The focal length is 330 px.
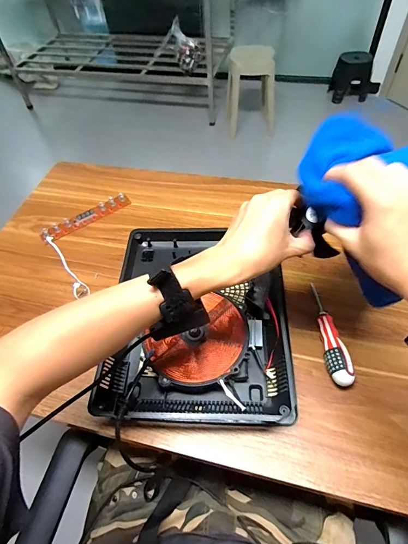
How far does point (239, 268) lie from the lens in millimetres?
350

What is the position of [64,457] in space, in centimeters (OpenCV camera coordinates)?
(-22.7, 30.1, 53.6)

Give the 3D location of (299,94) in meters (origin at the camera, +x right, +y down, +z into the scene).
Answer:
(0.665, -1.245, 2.306)

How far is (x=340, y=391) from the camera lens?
480mm

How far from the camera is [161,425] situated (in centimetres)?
47.1

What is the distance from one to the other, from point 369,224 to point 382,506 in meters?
0.347

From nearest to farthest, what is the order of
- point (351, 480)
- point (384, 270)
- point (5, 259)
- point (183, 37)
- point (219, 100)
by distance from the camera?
point (384, 270) → point (351, 480) → point (5, 259) → point (183, 37) → point (219, 100)

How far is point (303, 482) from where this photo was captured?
0.421 meters

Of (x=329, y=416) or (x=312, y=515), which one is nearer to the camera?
(x=329, y=416)

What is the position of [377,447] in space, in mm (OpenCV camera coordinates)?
(230, 233, 437)

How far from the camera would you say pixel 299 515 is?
1.746 feet

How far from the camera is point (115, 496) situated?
22.61 inches

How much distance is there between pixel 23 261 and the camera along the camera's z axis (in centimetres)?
67.7

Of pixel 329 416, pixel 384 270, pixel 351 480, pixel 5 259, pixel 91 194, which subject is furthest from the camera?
pixel 91 194

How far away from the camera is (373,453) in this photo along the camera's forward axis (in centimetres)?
43.4

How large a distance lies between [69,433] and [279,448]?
35.6 centimetres

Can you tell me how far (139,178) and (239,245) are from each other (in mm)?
543

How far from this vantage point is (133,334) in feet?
1.078

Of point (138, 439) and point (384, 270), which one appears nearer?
point (384, 270)

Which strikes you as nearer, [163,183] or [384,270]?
[384,270]

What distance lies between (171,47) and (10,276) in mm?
2129

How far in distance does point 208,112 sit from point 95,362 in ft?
7.968

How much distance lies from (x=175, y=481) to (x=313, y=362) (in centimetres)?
32.5
